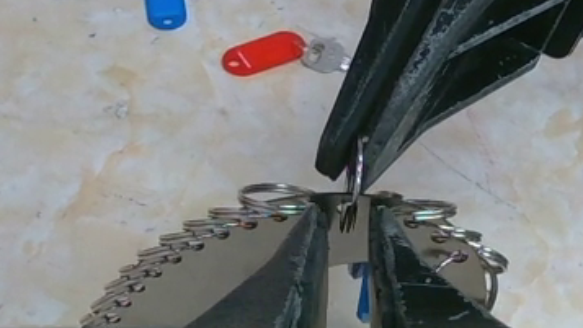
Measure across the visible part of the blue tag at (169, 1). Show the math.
True size ≈ 2.2 cm
Edge pixels: (145, 5), (184, 0)
Apparent size = √((184 - 145)² + (5 - 0)²) = 39 px
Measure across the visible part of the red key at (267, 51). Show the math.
True size ≈ 4.7 cm
Edge pixels: (224, 66), (302, 40)
Apparent size = √((302 - 224)² + (66 - 40)²) = 82 px
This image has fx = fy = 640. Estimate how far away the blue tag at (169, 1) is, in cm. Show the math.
Distance from the camera = focal length × true size / apparent size = 640 × 2.2 / 39 = 36.1 cm
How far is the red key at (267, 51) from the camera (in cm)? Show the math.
Distance from the camera = focal length × true size / apparent size = 640 × 4.7 / 82 = 36.7 cm
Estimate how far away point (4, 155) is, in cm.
28.7
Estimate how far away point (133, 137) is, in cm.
30.4
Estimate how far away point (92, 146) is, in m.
0.298
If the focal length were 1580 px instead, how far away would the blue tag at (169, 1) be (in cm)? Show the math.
Distance from the camera = focal length × true size / apparent size = 1580 × 2.2 / 39 = 89.1 cm
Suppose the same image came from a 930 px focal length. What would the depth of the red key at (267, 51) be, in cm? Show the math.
Distance from the camera = focal length × true size / apparent size = 930 × 4.7 / 82 = 53.3 cm
